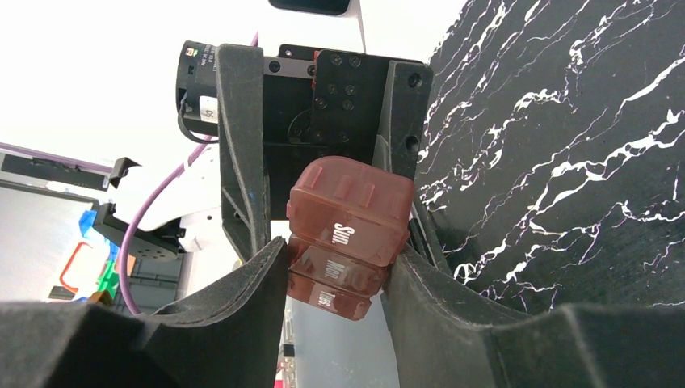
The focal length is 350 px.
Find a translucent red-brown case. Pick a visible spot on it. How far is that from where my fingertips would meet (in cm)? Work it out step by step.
Where the fingertips would meet: at (338, 242), depth ≈ 14.9 cm
Translucent red-brown case: at (350, 198), depth ≈ 10.9 cm
Ahead = object depth − fingertip depth = 10.9 − 14.9 = -4.0 cm
Right of the fingertips ≈ 0.4 cm
Down from the fingertips ≈ -1.9 cm
Distance = √(ahead² + right² + down²) = √((-4.0)² + 0.4² + (-1.9)²) = 4.4 cm
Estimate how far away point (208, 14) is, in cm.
57.2
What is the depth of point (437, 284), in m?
0.091
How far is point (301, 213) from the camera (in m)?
0.115
